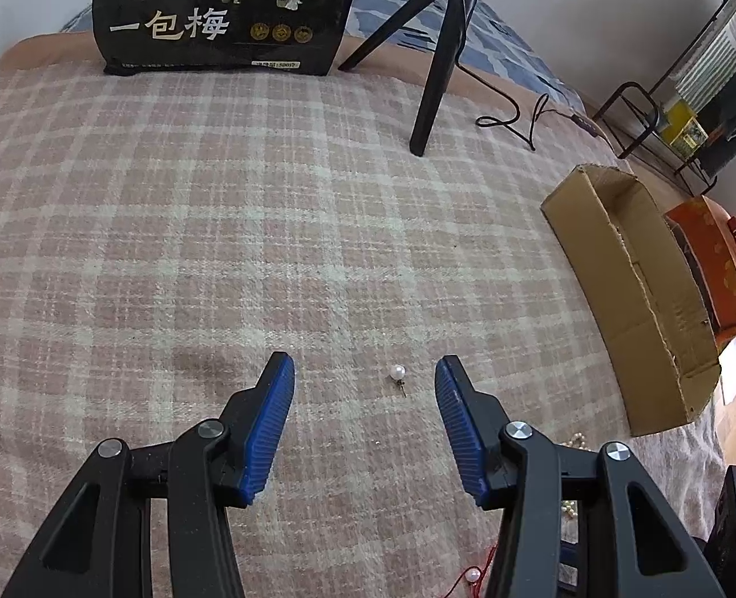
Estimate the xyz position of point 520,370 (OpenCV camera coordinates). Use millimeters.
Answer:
(104, 50, 223)

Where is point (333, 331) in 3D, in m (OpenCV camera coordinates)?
(-0.019, 0.018, 0.193)

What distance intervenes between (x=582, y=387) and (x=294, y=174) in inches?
10.69

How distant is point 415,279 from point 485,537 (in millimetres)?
172

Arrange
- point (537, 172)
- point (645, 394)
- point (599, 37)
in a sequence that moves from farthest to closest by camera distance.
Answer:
point (599, 37), point (537, 172), point (645, 394)

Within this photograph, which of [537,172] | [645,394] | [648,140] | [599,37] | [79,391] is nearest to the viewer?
[79,391]

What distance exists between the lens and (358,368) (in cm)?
18.9

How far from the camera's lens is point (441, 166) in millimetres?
285

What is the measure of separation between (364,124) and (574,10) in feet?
5.944

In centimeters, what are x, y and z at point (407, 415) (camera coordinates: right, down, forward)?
(2.2, 6.4, 18.6)

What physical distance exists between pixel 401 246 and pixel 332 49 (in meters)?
0.206

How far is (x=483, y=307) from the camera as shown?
23.4 cm

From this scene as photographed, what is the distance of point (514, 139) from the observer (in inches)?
13.99

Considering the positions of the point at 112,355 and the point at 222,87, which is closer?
the point at 112,355

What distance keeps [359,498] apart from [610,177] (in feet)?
1.285

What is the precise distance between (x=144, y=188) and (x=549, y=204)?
1.119 ft

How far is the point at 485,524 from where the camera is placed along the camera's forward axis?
172 mm

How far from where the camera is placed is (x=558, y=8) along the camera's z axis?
1.076 metres

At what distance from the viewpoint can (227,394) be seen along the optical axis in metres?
0.160

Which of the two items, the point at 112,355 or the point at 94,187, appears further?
the point at 94,187

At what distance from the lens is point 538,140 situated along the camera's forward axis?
1.248 feet

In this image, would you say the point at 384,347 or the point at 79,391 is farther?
the point at 384,347

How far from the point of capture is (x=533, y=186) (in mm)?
326
